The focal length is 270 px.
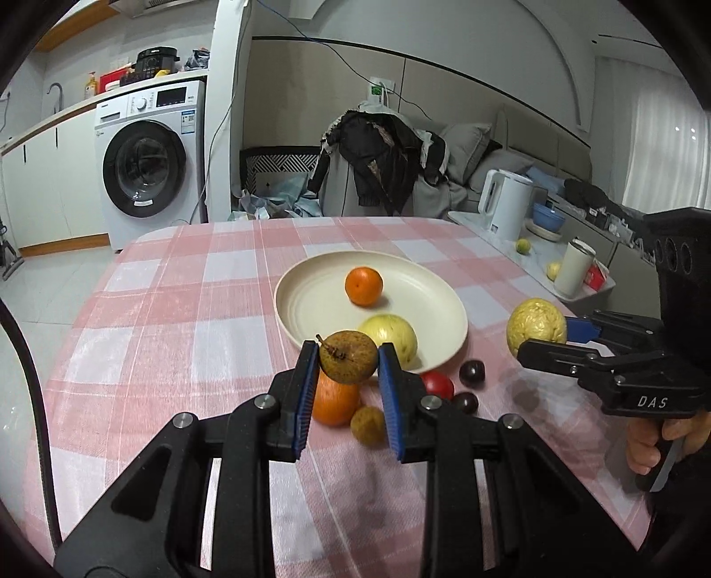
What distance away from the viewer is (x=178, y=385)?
18.6cm

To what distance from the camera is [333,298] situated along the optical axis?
1.002ft

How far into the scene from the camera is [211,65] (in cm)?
84.5

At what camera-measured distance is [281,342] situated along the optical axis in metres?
0.250

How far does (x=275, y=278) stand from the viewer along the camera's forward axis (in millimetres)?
336

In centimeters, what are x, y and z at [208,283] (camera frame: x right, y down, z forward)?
(-17.5, 0.7, 30.8)

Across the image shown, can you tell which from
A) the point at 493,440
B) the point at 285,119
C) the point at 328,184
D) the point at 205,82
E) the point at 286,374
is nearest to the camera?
the point at 493,440

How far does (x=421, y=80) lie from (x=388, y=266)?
1.955 m

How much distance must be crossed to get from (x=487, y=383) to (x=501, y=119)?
2452 mm

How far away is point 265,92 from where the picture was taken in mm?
1413

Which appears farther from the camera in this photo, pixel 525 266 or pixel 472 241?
pixel 525 266

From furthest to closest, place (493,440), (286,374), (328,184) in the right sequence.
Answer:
(328,184)
(286,374)
(493,440)

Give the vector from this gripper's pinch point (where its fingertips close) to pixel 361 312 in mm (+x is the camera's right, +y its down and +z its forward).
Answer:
(13, 1, 162)

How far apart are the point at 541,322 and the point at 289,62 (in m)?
1.930

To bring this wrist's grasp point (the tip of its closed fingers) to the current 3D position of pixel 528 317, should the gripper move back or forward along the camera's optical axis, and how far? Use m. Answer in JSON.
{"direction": "forward", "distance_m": 0.019}

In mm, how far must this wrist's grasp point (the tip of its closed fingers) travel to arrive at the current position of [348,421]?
92

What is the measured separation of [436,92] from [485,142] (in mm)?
664

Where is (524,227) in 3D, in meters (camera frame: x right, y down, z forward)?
(0.791, -0.228, 1.035)

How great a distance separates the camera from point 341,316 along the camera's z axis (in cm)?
28.2

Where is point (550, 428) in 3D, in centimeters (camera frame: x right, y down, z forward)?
(18.8, 14.0, 17.3)

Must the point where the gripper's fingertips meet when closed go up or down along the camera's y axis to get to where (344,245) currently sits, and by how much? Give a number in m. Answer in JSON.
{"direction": "up", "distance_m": 0.088}

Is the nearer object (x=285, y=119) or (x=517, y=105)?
(x=285, y=119)

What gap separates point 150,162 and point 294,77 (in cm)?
104.1

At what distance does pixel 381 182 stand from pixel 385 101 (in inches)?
40.20

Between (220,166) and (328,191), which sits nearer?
(220,166)

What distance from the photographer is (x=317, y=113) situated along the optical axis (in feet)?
5.179

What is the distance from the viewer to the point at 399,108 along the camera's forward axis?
1673mm
